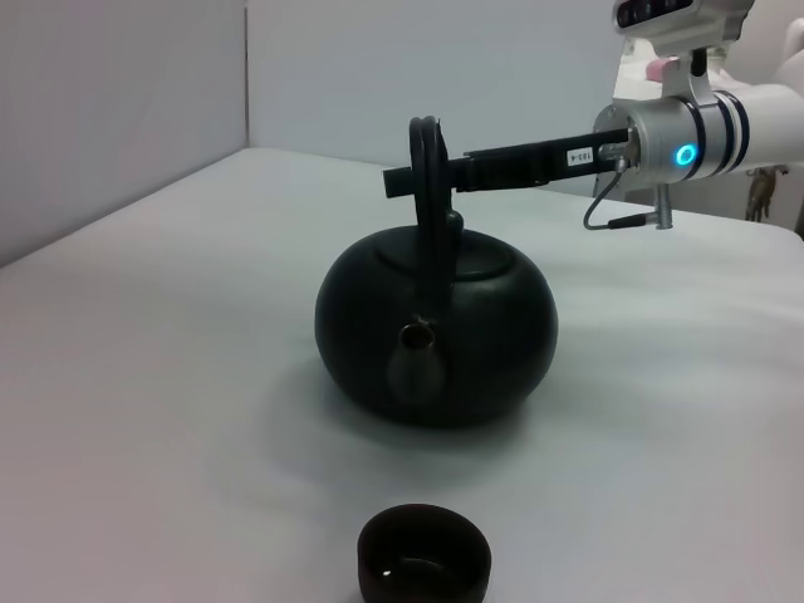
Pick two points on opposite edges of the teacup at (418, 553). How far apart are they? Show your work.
Real size ≈ 5.1 cm
Edges: (357, 553), (490, 553)
Size in the image = 490 - 357 = 133 px
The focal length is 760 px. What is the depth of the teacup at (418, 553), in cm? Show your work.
Depth = focal length · real size / size in the image = 760 · 5.1 / 133 = 29.1 cm
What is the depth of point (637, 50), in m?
2.144
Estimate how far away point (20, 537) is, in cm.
32.5
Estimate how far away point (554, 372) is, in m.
0.477
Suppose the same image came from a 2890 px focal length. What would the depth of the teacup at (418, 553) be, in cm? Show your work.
Depth = focal length · real size / size in the image = 2890 · 5.1 / 133 = 110.8 cm
